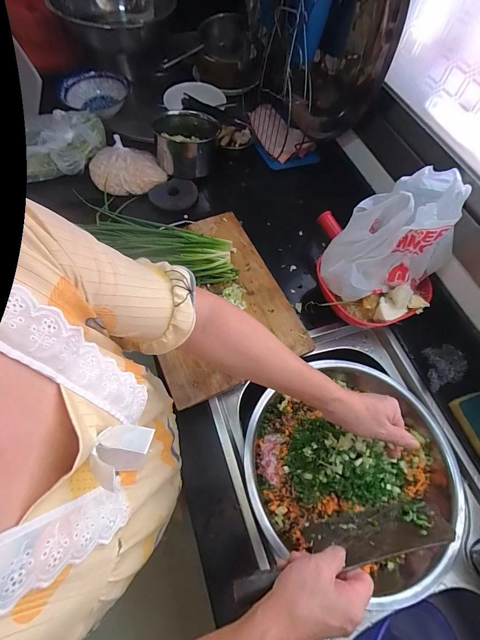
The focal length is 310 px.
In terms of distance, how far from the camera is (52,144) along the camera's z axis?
74.6cm

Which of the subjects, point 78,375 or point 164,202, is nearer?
point 78,375

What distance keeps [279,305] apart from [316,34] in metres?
0.66

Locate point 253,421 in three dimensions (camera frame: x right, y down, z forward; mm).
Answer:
(25, 185, 572)

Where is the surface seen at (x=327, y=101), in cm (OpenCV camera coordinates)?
(23.7, -59.0, 84.7)

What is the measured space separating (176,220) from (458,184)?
56.5 centimetres

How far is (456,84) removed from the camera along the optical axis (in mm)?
532

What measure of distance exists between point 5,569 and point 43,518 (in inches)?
1.18

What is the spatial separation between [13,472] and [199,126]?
2.932 ft

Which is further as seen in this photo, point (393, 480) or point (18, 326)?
point (393, 480)

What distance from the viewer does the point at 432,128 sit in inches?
23.86

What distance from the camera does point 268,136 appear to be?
35.50 inches

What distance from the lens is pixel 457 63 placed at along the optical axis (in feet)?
1.70

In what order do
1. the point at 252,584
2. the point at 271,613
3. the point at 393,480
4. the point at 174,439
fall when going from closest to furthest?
the point at 271,613 → the point at 252,584 → the point at 174,439 → the point at 393,480

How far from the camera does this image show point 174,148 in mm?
898

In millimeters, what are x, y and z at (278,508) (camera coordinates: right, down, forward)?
(65, 316, 526)

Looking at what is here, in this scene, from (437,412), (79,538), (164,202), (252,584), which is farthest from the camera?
(164,202)

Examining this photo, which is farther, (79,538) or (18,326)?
(79,538)

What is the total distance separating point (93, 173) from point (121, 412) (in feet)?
2.28

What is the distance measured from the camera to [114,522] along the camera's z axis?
268 mm

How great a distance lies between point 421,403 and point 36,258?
25.81 inches

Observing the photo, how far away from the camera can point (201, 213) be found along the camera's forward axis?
2.653 ft

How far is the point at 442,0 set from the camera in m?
0.52
